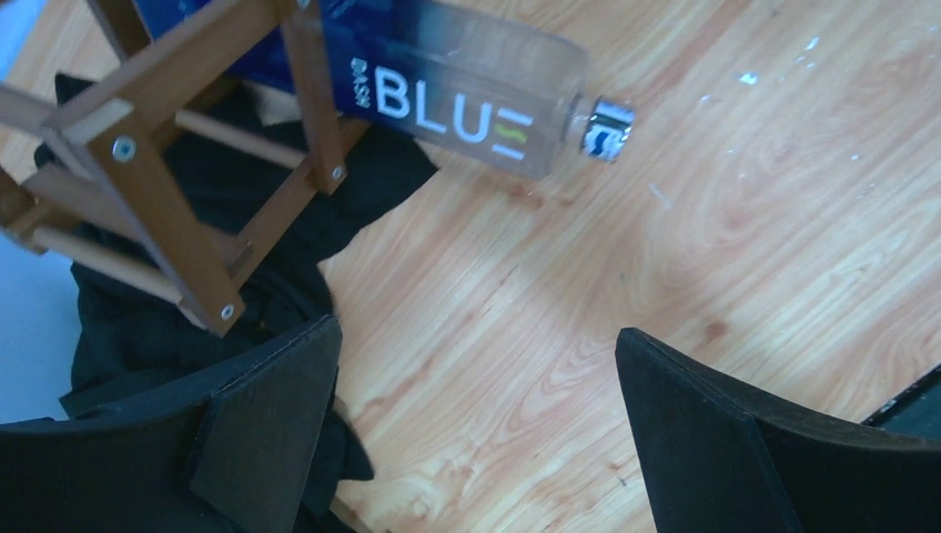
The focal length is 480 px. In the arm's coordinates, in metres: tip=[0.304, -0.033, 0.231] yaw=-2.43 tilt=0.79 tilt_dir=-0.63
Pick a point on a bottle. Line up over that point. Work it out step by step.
Bottle: pixel (452, 74)
Spot straight below the gripper: (545, 266)
Gap right in the image ≈ -0.041 m
Gap up in the image ≈ 0.110 m
Image right, in the arm's axes = (cos(yaw), sin(yaw)) = (cos(-2.43), sin(-2.43)) = (-0.757, -0.653)
Image up, in the arm's axes = (-sin(yaw), cos(yaw)) = (0.653, -0.757)
Move = gap right × image right + gap up × image up = -0.041 × (-0.757, -0.653) + 0.110 × (0.653, -0.757) = (0.103, -0.056) m
Target = tip + move = (0.304, -0.033) + (0.103, -0.056) = (0.407, -0.089) m
Length of the move = √(0.103² + (-0.056)²) = 0.117 m
Lined up to begin with (within 0.02 m)? 0.117 ≥ 0.02, so no
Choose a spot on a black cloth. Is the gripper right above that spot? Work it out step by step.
Black cloth: pixel (142, 349)
Spot straight below the gripper: (545, 266)
Gap right in the image ≈ -0.313 m
Gap up in the image ≈ -0.073 m
Image right, in the arm's axes = (cos(yaw), sin(yaw)) = (cos(-2.43), sin(-2.43)) = (-0.757, -0.653)
Image up, in the arm's axes = (-sin(yaw), cos(yaw)) = (0.653, -0.757)
Move = gap right × image right + gap up × image up = -0.313 × (-0.757, -0.653) + (-0.073) × (0.653, -0.757) = (0.189, 0.260) m
Target = tip + move = (0.304, -0.033) + (0.189, 0.260) = (0.493, 0.227) m
Length of the move = √(0.189² + 0.260²) = 0.321 m
Lined up (within 0.02 m)? 0.321 ≥ 0.02, so no
